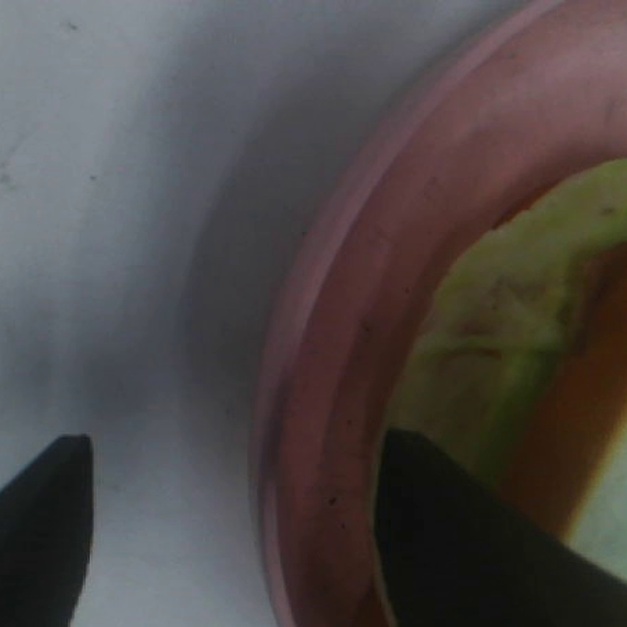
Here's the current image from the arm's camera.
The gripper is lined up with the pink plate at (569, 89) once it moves 7.5cm right and 6.2cm up.
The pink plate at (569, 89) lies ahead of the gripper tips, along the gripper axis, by 5.9cm.
